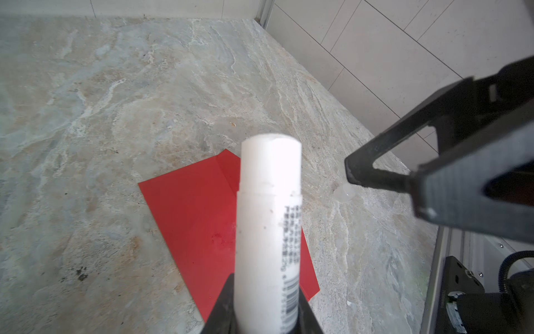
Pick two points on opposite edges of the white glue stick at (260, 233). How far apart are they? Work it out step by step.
Physical span: about 2.3 cm
Opposite edges: (236, 233), (300, 235)
Span in pixels = sqrt((300 - 236)^2 + (235 - 233)^2) = 64 px
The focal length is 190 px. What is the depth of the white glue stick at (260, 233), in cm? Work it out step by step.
Depth = focal length * physical span / span in pixels = 190 * 2.3 / 64 = 6.8 cm
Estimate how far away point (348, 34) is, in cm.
49.5
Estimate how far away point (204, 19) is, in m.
0.477
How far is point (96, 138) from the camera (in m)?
0.236
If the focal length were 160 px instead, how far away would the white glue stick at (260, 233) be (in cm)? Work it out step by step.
Depth = focal length * physical span / span in pixels = 160 * 2.3 / 64 = 5.8 cm
